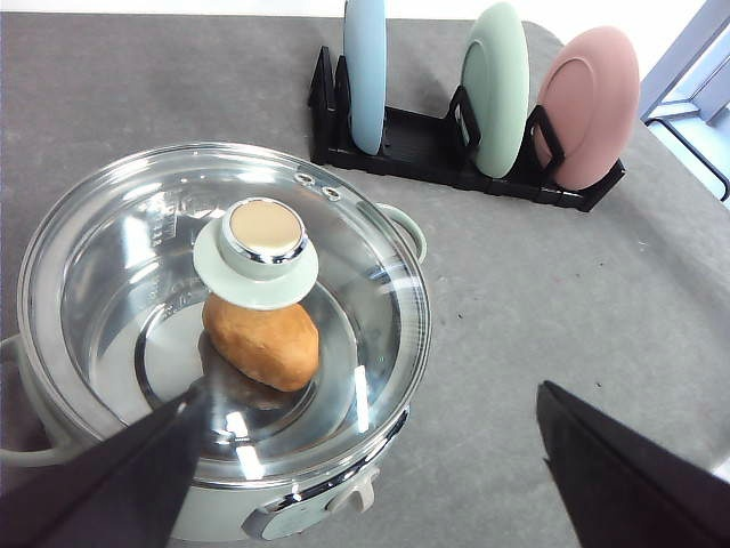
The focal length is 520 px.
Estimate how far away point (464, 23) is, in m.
1.002
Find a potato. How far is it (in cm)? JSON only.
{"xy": [272, 345], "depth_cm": 35.0}
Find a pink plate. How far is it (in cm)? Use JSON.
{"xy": [589, 91], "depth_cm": 63.0}
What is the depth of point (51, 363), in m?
0.263
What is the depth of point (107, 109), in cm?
56.8
